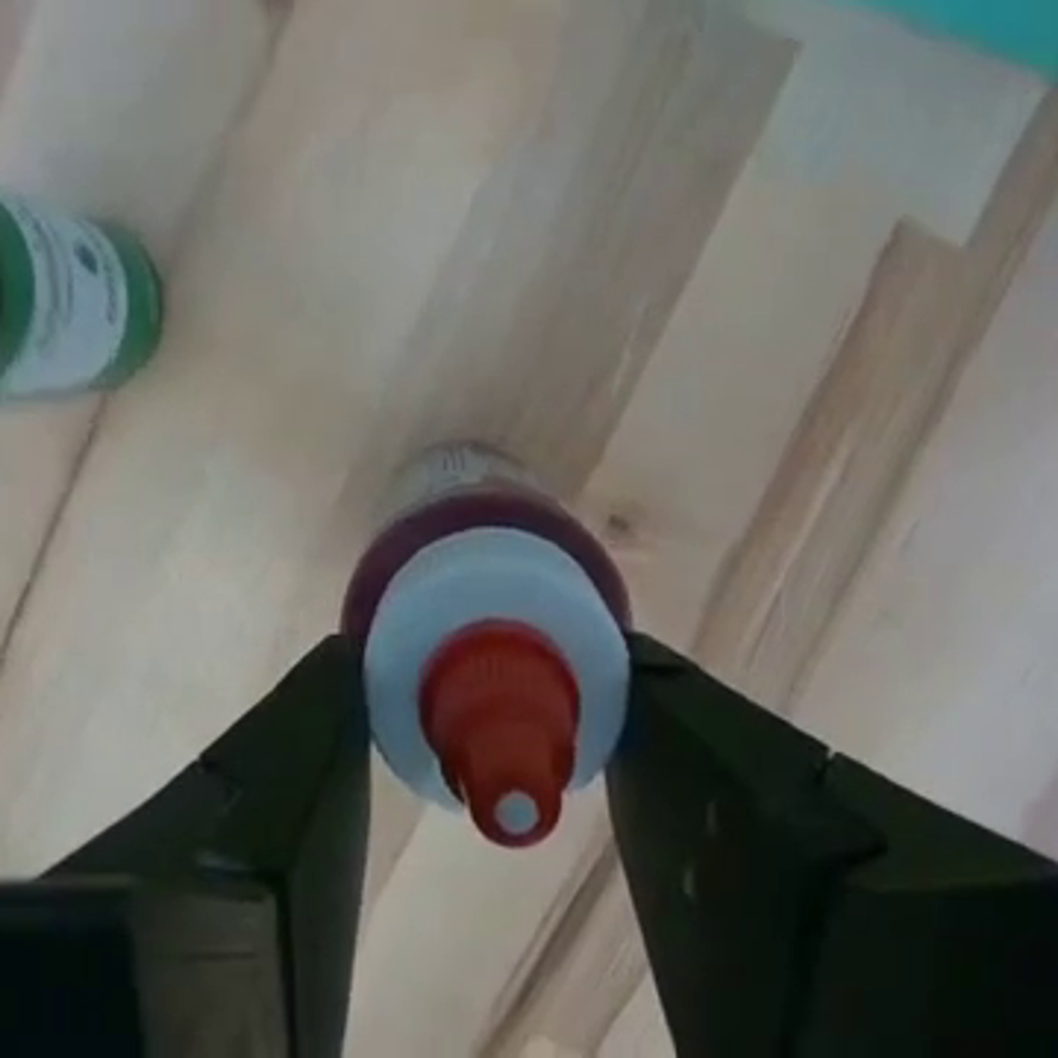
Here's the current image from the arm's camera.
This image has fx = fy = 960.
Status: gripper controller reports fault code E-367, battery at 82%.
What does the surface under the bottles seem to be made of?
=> Light wood
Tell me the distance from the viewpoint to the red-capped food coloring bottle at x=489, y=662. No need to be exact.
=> 0.09 metres.
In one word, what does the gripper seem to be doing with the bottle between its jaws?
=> Grasping
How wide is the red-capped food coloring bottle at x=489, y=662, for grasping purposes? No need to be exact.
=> 0.03 metres.
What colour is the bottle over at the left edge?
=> Green with a white label
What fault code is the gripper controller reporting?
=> E-367
